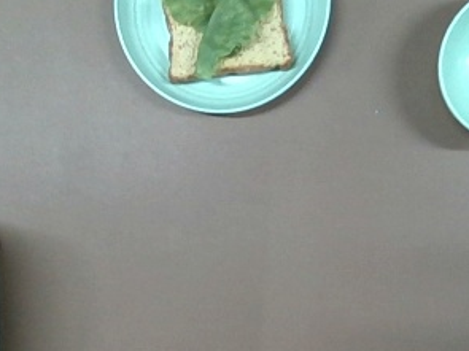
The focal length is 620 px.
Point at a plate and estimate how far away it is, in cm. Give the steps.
Position in the image: (140, 23)
Edges: (115, 0), (329, 0)
Size in the image = 329 - 115 = 214 px
Real size ≈ 19.8 cm
Distance from the camera = focal length × real size / size in the image = 620 × 19.8 / 214 = 57.4 cm
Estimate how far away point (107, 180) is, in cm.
61.6
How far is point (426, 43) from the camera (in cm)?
57.0
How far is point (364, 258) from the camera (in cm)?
60.1
